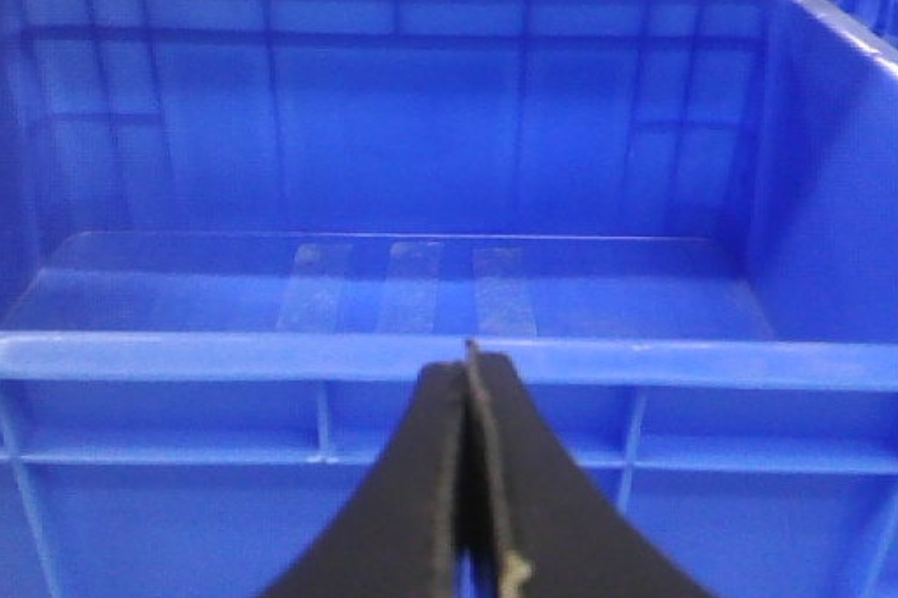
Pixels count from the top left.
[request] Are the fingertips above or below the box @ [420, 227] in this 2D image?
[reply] below
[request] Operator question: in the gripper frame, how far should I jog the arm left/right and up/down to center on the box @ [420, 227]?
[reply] 2.5 centimeters to the left; 13.5 centimeters down
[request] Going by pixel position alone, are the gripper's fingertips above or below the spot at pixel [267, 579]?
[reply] above
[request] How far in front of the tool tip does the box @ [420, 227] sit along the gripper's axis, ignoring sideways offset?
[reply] 38.1 centimeters
